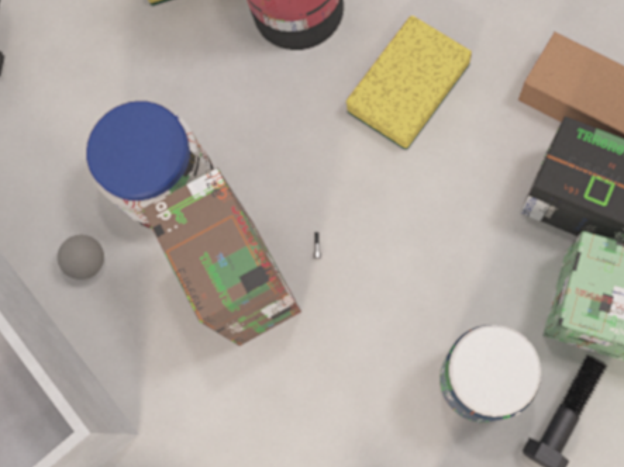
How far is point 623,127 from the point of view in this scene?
706 mm

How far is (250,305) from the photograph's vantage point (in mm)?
618

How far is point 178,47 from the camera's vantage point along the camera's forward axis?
0.81 meters

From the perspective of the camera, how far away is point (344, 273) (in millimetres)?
741

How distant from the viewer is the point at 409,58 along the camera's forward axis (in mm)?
755

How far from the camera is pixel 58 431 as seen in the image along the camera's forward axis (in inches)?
28.75

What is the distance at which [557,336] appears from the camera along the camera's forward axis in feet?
2.27

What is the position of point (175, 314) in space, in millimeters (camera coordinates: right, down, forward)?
(-119, 71, 748)

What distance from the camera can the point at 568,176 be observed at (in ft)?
2.17

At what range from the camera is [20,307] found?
69.7 cm
